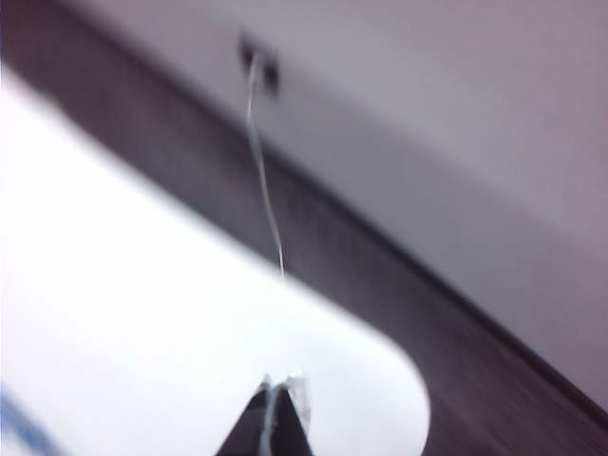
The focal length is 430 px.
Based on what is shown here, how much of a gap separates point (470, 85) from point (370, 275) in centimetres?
63.1

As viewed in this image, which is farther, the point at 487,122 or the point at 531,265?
the point at 531,265

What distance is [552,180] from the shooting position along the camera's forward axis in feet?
1.625

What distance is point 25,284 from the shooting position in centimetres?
29.8

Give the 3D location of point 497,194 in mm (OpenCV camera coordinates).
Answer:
(251, -43, 580)

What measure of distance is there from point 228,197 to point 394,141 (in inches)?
21.91

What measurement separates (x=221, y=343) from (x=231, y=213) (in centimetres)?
82.0

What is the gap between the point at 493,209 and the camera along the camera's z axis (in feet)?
2.004

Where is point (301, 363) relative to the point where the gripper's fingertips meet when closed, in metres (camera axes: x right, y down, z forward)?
(0.004, 0.051, 0.183)

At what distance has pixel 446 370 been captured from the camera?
0.974m

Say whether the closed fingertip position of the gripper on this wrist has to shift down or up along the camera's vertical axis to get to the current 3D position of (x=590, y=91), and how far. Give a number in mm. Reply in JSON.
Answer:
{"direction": "up", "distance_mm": 157}

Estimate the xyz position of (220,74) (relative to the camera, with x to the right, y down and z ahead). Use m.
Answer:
(-0.190, -0.326, 0.929)

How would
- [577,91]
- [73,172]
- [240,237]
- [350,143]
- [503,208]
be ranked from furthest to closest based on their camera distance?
1. [240,237]
2. [350,143]
3. [503,208]
4. [577,91]
5. [73,172]

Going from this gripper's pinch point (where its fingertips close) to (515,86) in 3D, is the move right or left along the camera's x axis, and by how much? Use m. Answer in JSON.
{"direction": "right", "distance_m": 0.216}

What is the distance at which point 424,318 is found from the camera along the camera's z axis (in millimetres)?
1012

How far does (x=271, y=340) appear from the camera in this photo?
0.282 metres

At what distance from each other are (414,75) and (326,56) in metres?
0.155

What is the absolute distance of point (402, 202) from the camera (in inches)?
30.62

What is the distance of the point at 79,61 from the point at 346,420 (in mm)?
1389

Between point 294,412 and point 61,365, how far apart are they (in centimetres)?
24.9

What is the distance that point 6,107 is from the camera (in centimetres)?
36.5

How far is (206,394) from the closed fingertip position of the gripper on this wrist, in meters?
0.193

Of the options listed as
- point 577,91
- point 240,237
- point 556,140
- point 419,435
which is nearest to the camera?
point 419,435

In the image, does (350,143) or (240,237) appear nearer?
(350,143)

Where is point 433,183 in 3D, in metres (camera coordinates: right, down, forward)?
(0.192, -0.066, 0.669)

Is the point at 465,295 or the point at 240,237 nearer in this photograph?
the point at 465,295

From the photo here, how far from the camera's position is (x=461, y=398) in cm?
95.5
